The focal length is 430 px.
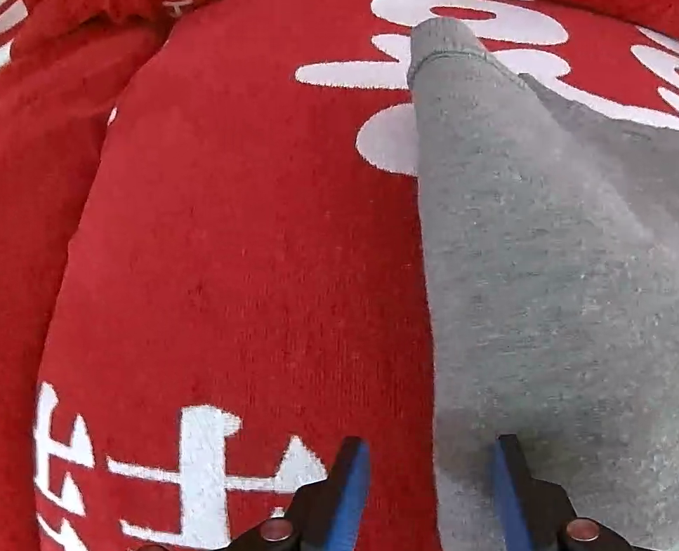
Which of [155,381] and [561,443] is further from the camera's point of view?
[155,381]

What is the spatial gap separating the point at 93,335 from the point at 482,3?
0.32 metres

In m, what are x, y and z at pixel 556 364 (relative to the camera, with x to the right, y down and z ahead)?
(0.060, 0.024, 0.107)

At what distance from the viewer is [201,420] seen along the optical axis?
0.16 meters

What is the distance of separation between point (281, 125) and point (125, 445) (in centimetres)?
16.6

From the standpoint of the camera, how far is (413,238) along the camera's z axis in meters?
0.18

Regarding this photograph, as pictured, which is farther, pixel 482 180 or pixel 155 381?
pixel 155 381

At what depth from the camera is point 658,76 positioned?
23.3 centimetres

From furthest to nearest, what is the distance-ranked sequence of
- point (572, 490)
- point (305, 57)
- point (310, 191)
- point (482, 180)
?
point (305, 57) → point (310, 191) → point (482, 180) → point (572, 490)

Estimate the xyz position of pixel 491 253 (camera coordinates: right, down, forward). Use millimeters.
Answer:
(44, -7, 122)

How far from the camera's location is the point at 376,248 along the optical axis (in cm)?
17.8

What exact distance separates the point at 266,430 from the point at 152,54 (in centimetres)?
31.1

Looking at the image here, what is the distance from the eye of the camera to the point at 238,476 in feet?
0.49

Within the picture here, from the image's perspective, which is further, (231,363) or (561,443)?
(231,363)

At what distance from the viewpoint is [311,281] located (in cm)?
17.5

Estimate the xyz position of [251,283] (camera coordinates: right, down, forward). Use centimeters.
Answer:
(-3.6, 0.3, 17.7)

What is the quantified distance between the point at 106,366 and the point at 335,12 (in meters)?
0.25

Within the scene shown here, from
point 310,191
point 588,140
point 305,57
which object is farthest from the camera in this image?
point 305,57

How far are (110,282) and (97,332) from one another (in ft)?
0.08

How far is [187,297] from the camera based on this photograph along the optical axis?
179 millimetres

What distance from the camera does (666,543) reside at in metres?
0.08

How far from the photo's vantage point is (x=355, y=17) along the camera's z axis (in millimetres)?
254

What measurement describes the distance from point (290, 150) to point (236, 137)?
0.03m
